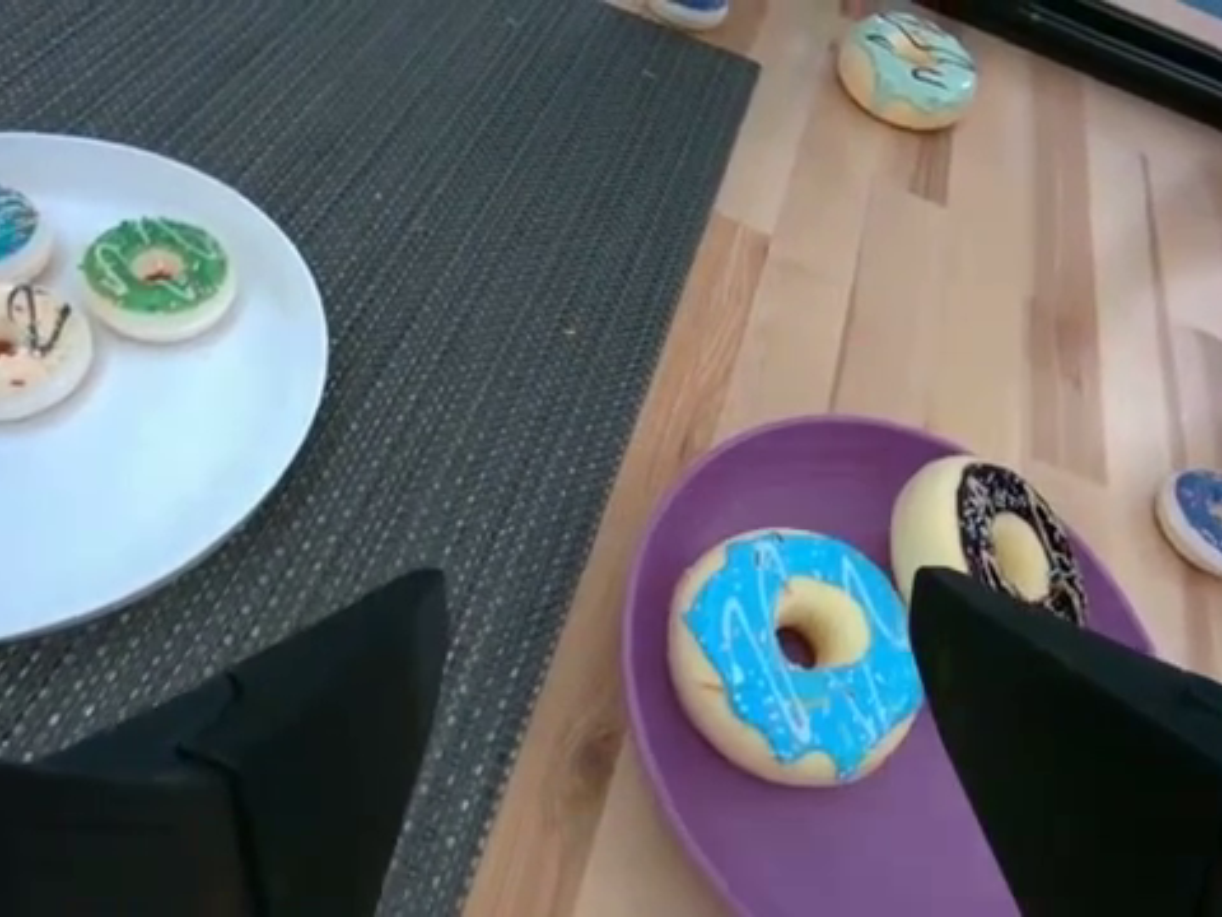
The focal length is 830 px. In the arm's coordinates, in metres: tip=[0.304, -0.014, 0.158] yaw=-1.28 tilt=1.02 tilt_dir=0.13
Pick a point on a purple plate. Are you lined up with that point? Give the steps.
Purple plate: pixel (864, 849)
Where the gripper would land if it went straight down: (504, 864)
Error right in the image ≈ 0.108 m
Error up in the image ≈ 0.008 m
Image right, in the arm's axes = (cos(yaw), sin(yaw)) = (cos(-1.28), sin(-1.28)) = (0.287, -0.958)
Image up, in the arm's axes = (-sin(yaw), cos(yaw)) = (0.958, 0.287)
Move = error right × image right + error up × image up = 0.108 × (0.287, -0.958) + 0.008 × (0.958, 0.287) = (0.039, -0.101) m
Goal = tip + move = (0.304, -0.014) + (0.039, -0.101) = (0.343, -0.115) m
Length of the move = √(0.039² + (-0.101)²) = 0.108 m
Lined up (within 0.02 m)? 0.108 ≥ 0.02, so no
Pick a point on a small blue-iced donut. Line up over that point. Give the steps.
Small blue-iced donut: pixel (805, 717)
Where the gripper would land if it went straight down: (504, 864)
Error right in the image ≈ 0.079 m
Error up in the image ≈ 0.036 m
Image right, in the arm's axes = (cos(yaw), sin(yaw)) = (cos(-1.28), sin(-1.28)) = (0.287, -0.958)
Image up, in the arm's axes = (-sin(yaw), cos(yaw)) = (0.958, 0.287)
Move = error right × image right + error up × image up = 0.079 × (0.287, -0.958) + 0.036 × (0.958, 0.287) = (0.057, -0.065) m
Goal = tip + move = (0.304, -0.014) + (0.057, -0.065) = (0.361, -0.079) m
Length of the move = √(0.057² + (-0.065)²) = 0.086 m
Lined up to begin with (within 0.02 m)? 0.086 ≥ 0.02, so no
